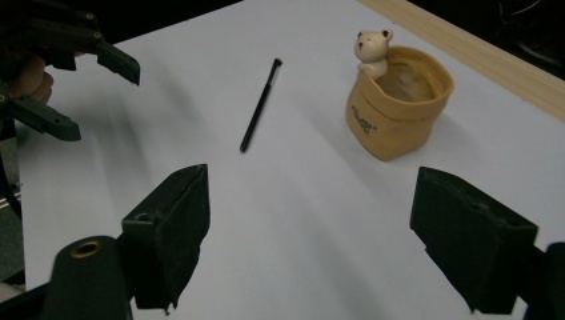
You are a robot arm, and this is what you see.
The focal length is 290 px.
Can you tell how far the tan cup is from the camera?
8.9 in.

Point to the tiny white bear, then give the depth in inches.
[372, 50], 9.0 in

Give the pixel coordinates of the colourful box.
Not in the image.

